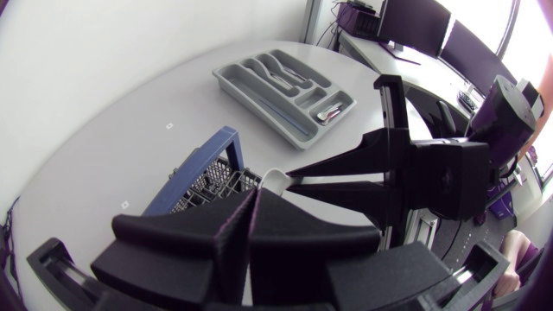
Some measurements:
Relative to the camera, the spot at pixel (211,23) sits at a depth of 0.67 metres.
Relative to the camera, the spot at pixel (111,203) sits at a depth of 0.31 metres.
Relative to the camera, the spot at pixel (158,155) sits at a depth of 0.41 metres.
